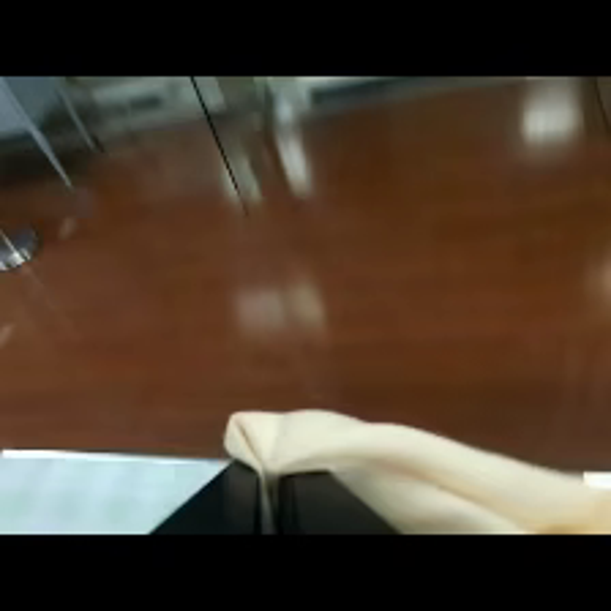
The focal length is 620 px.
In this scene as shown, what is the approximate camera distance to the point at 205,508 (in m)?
0.145
